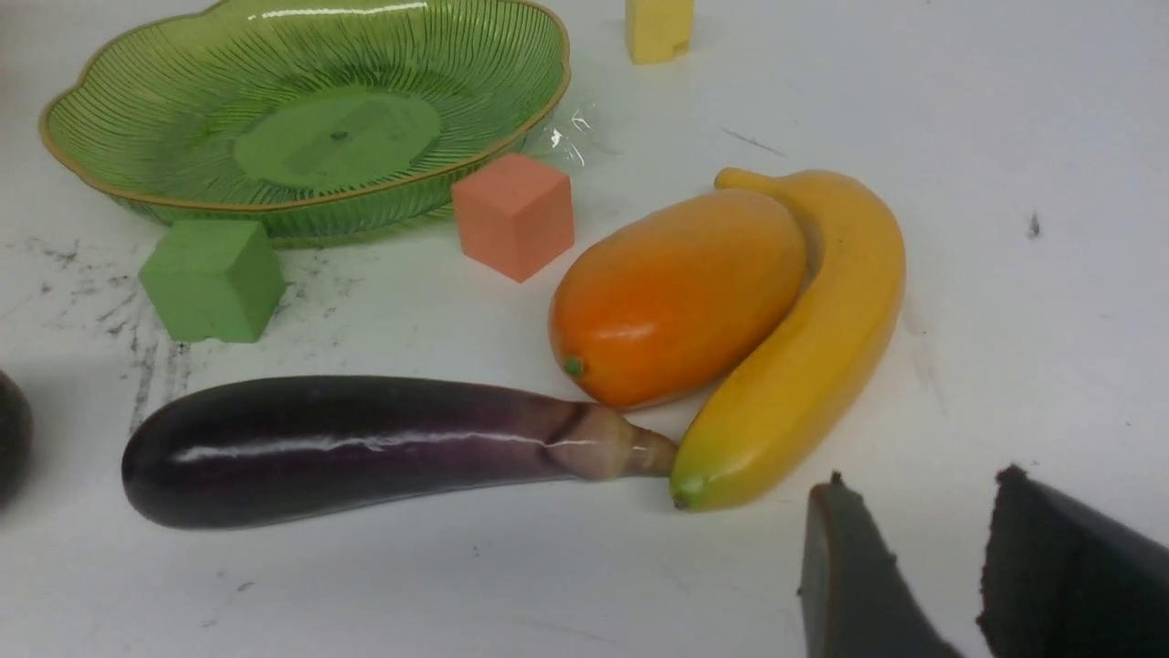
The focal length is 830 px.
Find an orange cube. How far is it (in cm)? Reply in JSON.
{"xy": [515, 214], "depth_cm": 32.5}
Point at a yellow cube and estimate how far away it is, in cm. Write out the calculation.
Position in the image: (658, 30)
Edge pixels: (626, 32), (690, 32)
Size in the image = 690 − 626 = 64 px
Physical size ≈ 3.8 cm
Distance = focal length × physical size ÷ size in the image = 830 × 3.8 ÷ 64 = 49.3 cm
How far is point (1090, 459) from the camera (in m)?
0.273
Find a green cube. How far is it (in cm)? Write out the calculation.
Position in the image: (211, 278)
Edge pixels: (213, 220), (213, 338)
Size in the image = 338 − 220 = 118 px
Physical size ≈ 4.6 cm
Distance = focal length × physical size ÷ size in the image = 830 × 4.6 ÷ 118 = 32.4 cm
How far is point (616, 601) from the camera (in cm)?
24.0
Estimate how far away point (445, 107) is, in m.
0.454
